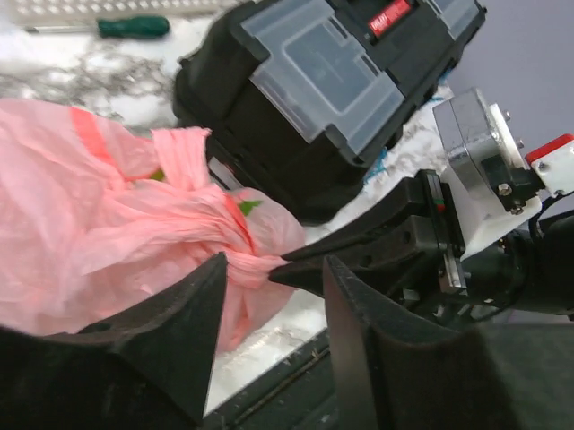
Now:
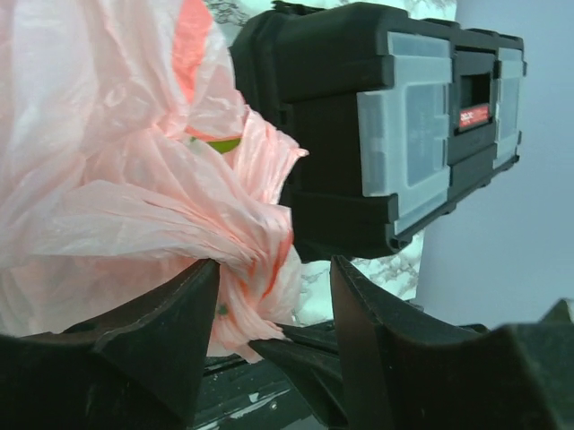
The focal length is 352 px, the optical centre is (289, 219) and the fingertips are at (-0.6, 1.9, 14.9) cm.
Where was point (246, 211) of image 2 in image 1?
[187, 201]
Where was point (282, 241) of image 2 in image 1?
[225, 204]
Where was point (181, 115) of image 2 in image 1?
[114, 175]
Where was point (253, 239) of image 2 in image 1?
[204, 213]
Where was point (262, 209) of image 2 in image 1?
[195, 193]
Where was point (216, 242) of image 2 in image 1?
[180, 226]
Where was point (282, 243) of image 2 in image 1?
[226, 205]
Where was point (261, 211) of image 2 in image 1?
[196, 195]
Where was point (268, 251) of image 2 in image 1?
[221, 215]
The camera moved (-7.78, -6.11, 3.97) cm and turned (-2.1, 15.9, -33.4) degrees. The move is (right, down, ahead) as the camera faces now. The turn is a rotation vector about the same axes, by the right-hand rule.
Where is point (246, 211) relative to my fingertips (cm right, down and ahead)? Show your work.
Match in image 1: (187, 201)
Lens distortion: small
With the camera's turn undone = (187, 201) rotated by (2.1, -15.9, 33.4) degrees = (110, 96)
Disparity in x = 110 - 246 = -136 px
Pixels from centre = 110 - 289 = -179 px
Depth = (focal length × move right - pixels from centre × move ahead) / disparity = (352 × (-7.78) - (-179) × 3.97) / (-136) = (-2738.56 - (-710.63)) / (-136) = -2027.93 / (-136) = 14.9 cm
Right of the camera = (x - centre x) × depth / focal length = (246 - 289) × 14.9 / 352 = -1.8 cm
Down from the camera = (y - centre y) × depth / focal length = (211 - 219) × 14.9 / 352 = -0.3 cm
From the fingertips = (right, down, depth) - fingertips = (-1.8, -0.3, 14.9) - (-0.6, 1.9, 14.9) = (-1.2, -2.2, 0.0) cm
Between the fingers? no
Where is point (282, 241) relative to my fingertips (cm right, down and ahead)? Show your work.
Match in image 1: (225, 204)
Lens distortion: small
With the camera's turn undone = (225, 204) rotated by (2.1, -15.9, 33.4) degrees = (147, 124)
Disparity in x = 147 - 282 = -135 px
Pixels from centre = 147 - 289 = -142 px
Depth = (focal length × move right - pixels from centre × move ahead) / disparity = (352 × (-7.78) - (-142) × 3.97) / (-135) = (-2738.56 - (-563.74)) / (-135) = -2174.82 / (-135) = 16.1 cm
Right of the camera = (x - centre x) × depth / focal length = (282 - 289) × 16.1 / 352 = -0.3 cm
Down from the camera = (y - centre y) × depth / focal length = (241 - 219) × 16.1 / 352 = 1.0 cm
From the fingertips = (right, down, depth) - fingertips = (-0.3, 1.0, 16.1) - (-0.6, 1.9, 14.9) = (0.3, -0.9, 1.2) cm
Between the fingers? maybe
